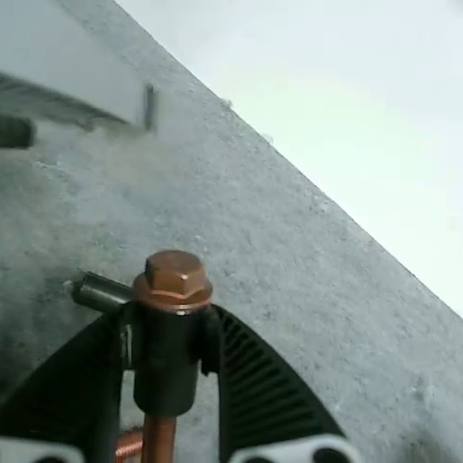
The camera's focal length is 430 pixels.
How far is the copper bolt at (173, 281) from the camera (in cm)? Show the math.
Actual size ≈ 2.1 cm
Edges: (134, 281), (208, 281)
Size in the image = 208 − 134 = 74 px
Distance = focal length × actual size / size in the image = 430 × 2.1 / 74 = 12.2 cm
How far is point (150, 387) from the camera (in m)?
0.12
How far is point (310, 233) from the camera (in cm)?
38.3
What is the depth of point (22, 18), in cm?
7.4
